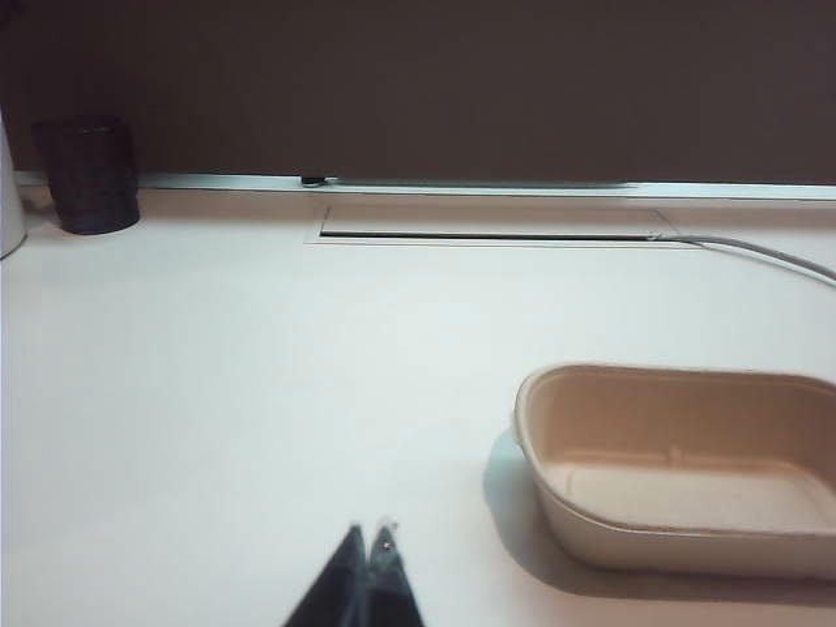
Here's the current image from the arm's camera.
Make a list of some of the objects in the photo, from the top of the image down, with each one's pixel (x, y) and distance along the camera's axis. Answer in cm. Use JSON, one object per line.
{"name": "black cup", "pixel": [90, 167], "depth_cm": 57.0}
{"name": "white cylindrical object", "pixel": [12, 227], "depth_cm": 54.5}
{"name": "beige rectangular container", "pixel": [715, 472], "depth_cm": 32.2}

